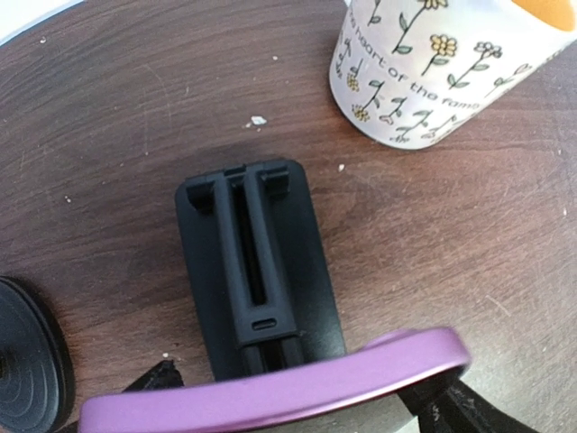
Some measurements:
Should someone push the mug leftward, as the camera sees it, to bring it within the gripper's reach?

Yes

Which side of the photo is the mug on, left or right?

Right

